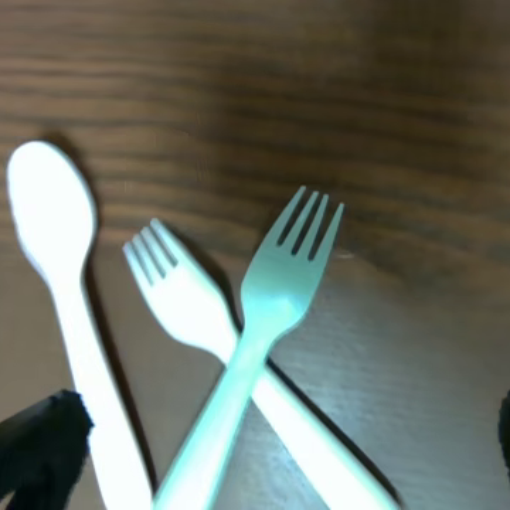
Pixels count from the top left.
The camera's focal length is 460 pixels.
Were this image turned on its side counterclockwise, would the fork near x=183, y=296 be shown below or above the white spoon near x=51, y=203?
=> above
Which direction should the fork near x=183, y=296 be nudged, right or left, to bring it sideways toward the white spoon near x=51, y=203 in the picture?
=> left
